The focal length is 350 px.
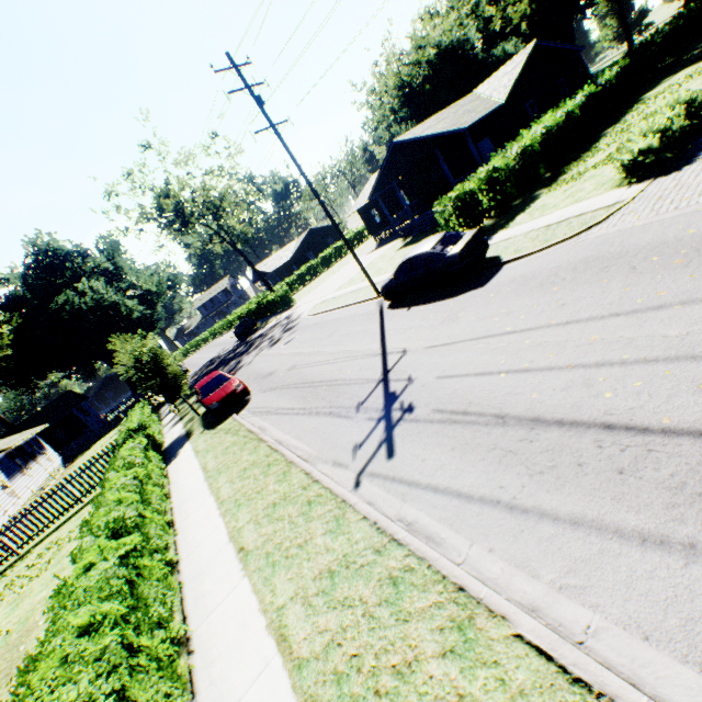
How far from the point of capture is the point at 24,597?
11594 millimetres

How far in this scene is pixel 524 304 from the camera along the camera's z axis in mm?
8344

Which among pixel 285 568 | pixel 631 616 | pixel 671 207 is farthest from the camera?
pixel 671 207

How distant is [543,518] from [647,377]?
2475 mm

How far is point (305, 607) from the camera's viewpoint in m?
4.72

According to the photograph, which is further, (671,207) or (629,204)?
(629,204)

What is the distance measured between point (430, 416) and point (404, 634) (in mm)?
3722

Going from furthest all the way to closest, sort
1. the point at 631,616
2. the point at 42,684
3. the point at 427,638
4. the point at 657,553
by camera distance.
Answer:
1. the point at 42,684
2. the point at 427,638
3. the point at 657,553
4. the point at 631,616

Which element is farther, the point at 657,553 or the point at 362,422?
the point at 362,422

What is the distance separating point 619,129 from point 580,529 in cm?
2239

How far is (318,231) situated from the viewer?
61.8m

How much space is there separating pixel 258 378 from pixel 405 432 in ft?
42.6

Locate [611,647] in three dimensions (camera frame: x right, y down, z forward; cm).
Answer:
(210, 240, 284)

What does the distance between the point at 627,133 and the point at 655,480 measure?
19.4 meters

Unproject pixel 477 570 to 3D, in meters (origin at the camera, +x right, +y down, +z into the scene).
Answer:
(1.42, 2.47, 3.94)

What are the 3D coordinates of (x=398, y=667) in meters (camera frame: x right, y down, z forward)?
(0.47, 3.14, 3.49)

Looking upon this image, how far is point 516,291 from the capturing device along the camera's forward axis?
30.3 ft

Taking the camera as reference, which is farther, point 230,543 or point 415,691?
point 230,543

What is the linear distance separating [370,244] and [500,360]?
141 feet

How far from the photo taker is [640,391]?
4.62 metres

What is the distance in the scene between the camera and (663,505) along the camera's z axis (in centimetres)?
343

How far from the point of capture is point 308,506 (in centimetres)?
654

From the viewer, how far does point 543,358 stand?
6.32 metres
